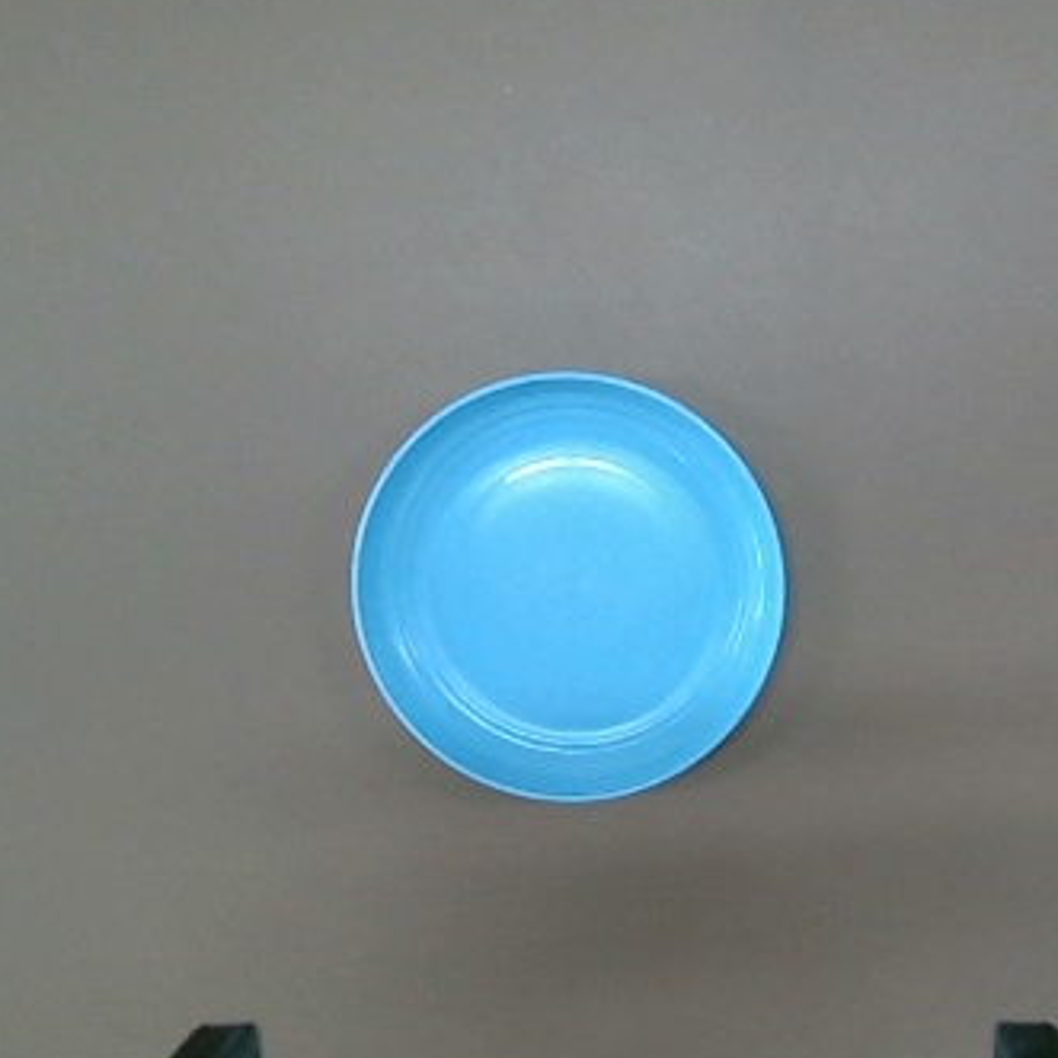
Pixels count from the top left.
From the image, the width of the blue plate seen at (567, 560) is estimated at 19.8 cm.
